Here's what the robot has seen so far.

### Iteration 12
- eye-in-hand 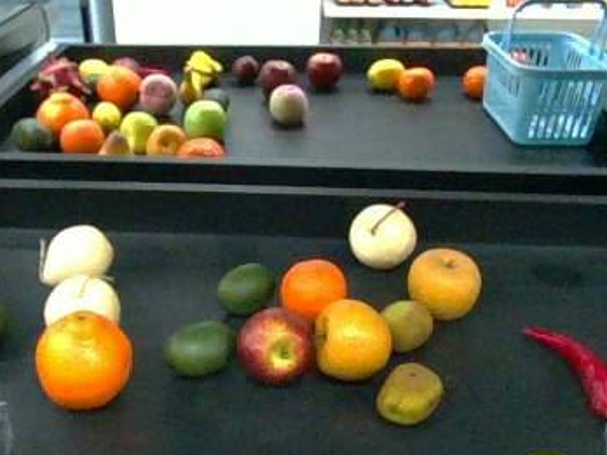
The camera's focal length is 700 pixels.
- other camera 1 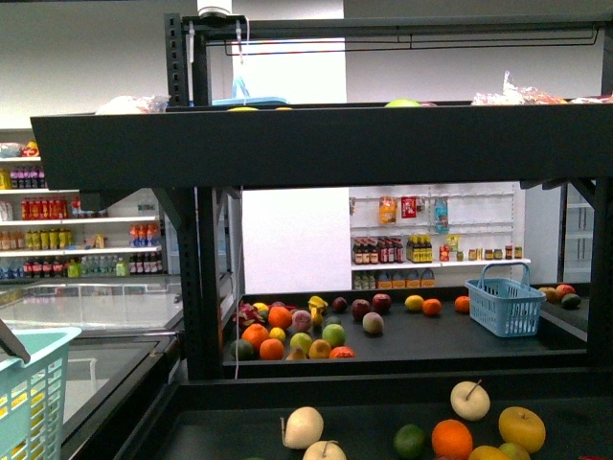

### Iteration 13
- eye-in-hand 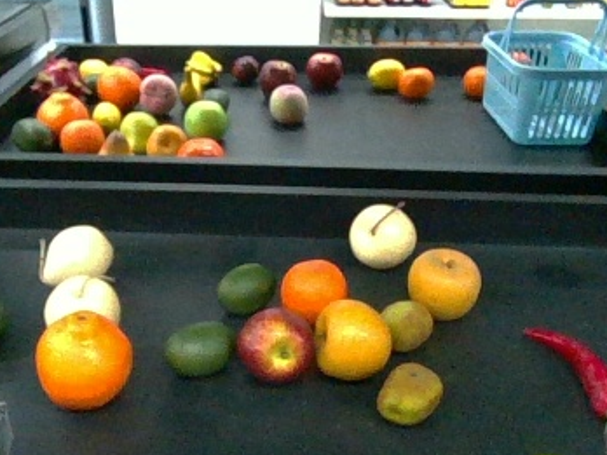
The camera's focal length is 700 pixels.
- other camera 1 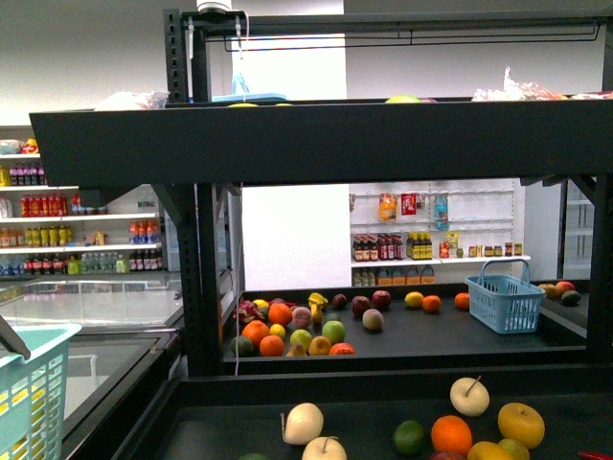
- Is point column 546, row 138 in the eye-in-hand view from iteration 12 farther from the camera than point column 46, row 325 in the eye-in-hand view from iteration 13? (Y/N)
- Y.
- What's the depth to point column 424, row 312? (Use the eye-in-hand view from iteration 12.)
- Around 78.5 centimeters.
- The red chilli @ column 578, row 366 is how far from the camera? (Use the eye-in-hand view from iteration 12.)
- Around 76.6 centimeters.
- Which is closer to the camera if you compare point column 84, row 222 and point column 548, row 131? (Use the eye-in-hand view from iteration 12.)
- Point column 84, row 222.
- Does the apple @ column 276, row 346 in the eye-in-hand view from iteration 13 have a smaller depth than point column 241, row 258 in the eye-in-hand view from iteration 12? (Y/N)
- Y.
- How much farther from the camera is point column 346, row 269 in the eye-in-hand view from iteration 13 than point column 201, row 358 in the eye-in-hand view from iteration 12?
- 23.3 centimeters.
